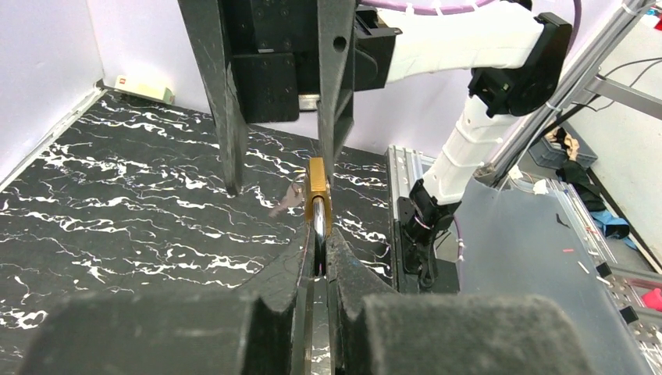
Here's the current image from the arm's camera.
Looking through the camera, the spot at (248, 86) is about 22 cm away.
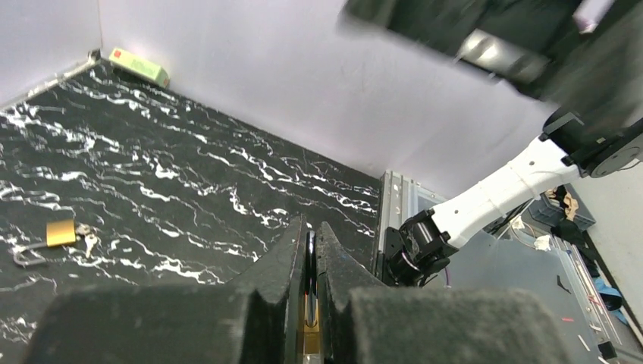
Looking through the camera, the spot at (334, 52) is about 66 cm away.
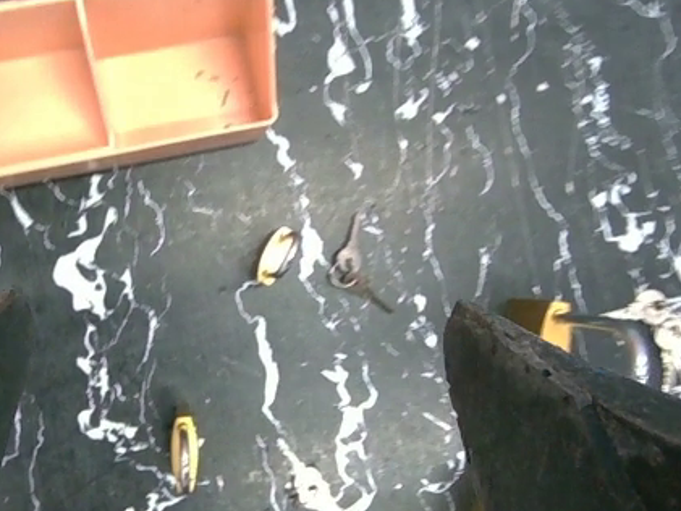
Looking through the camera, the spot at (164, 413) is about 37 cm away.
